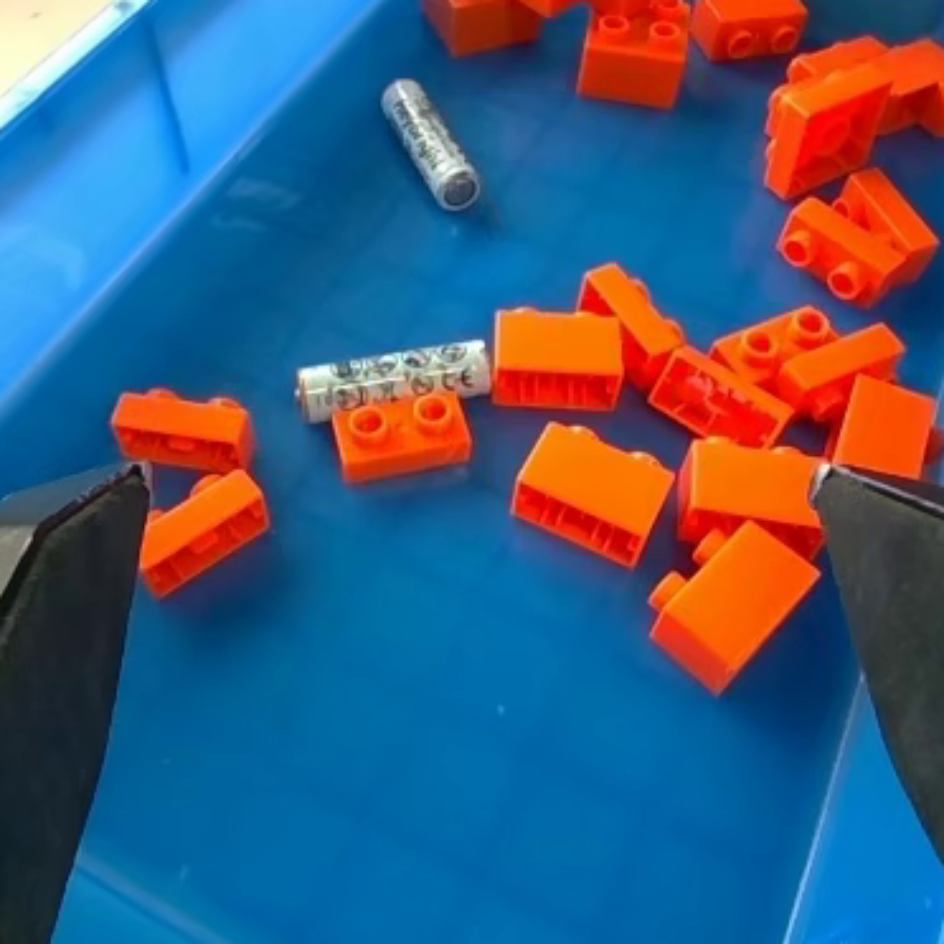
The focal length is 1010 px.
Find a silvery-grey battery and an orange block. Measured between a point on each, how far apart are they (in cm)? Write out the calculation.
Silvery-grey battery: pixel (450, 178), depth ≈ 26.5 cm
Orange block: pixel (592, 493), depth ≈ 20.9 cm
Gap across the image ≈ 8.5 cm
Depth gap = 26.5 − 20.9 = 5.6 cm
Straight-line distance = √(gap across the image² + depth gap²) = √(8.5² + 5.6²) = 10.2 cm
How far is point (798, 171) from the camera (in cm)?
27.0
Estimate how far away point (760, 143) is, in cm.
28.7
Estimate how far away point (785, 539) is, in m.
0.205
